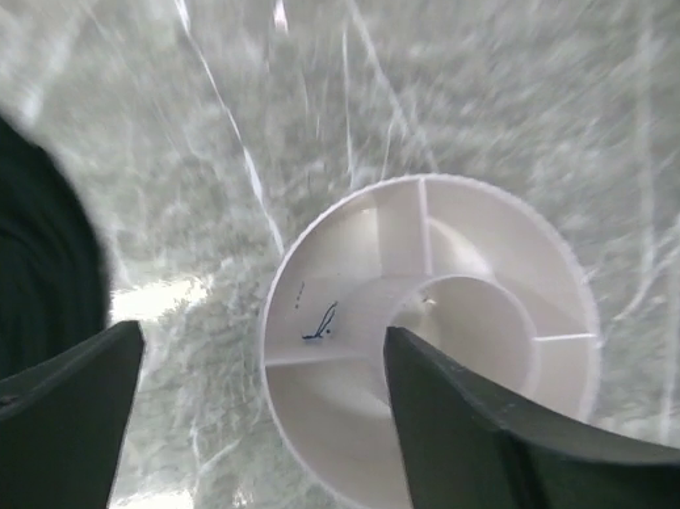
Find the distance between the white bowl seen at (504, 318) and the camera. Use mm. Digits only.
=> 209
Relative to the hand, does the white bowl seen at (504, 318) fall on the left or right?
=> right
